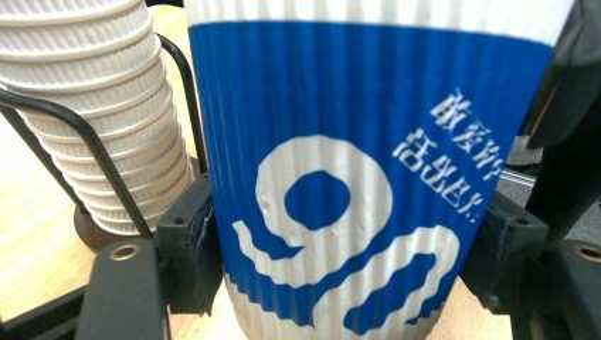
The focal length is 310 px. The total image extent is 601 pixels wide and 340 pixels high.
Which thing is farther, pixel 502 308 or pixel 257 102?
pixel 502 308

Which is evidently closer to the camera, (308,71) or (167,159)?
(308,71)

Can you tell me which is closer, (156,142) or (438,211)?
(438,211)

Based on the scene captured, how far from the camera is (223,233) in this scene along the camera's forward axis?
69 mm

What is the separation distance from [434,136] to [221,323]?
0.639 ft

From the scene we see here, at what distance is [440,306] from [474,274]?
1.5cm

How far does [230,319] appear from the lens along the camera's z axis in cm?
19.9

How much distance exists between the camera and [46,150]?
17.4 cm

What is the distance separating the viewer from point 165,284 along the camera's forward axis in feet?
0.219

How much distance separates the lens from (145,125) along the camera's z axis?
172mm

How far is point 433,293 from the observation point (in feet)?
0.218

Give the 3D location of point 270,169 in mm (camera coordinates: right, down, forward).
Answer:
(-5, 0, 52)

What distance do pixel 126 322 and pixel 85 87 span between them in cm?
13.4

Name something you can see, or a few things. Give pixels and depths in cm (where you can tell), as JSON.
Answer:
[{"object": "cup", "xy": [339, 177], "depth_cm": 5.0}, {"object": "black wire holder", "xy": [91, 142]}]

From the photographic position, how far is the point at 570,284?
0.056 m

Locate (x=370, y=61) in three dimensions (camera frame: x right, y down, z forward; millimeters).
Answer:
(9, -15, 42)

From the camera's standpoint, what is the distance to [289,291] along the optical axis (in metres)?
0.063
